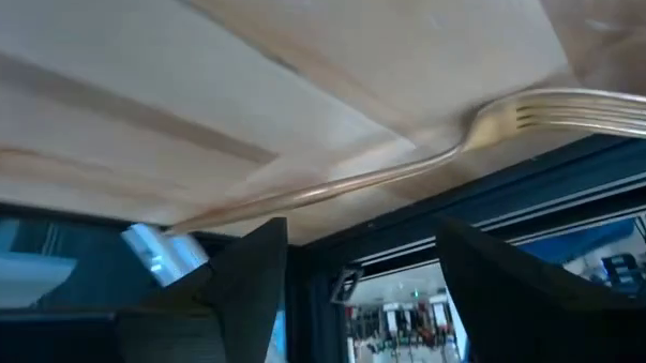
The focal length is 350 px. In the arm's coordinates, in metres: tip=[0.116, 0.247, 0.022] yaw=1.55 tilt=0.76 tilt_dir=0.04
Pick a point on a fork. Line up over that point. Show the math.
Fork: pixel (576, 109)
Where the gripper would land: (358, 133)
Offset right in the picture ~ 0.075 m
Offset up in the picture ~ 0.010 m
Picture right, in the arm's axes = (cos(yaw), sin(yaw)) = (cos(1.55), sin(1.55)) = (0.021, 1.000)
Picture up, in the arm's axes = (-sin(yaw), cos(yaw)) = (-1.000, 0.021)
Move = offset right * picture right + offset up * picture up = 0.075 * (0.021, 1.000) + 0.010 * (-1.000, 0.021) = (-0.008, 0.075) m
New position = tip + move = (0.116, 0.247) + (-0.008, 0.075) = (0.108, 0.322) m
Length of the move = sqrt((-0.008)**2 + 0.075**2) = 0.075 m
Lined up already (within 0.02 m)? 0.075 >= 0.02, so no
